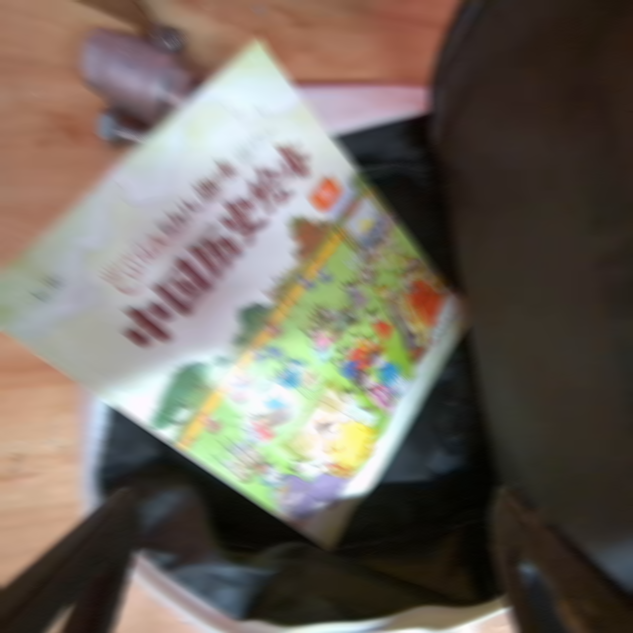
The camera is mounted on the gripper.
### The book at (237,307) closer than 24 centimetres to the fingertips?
yes

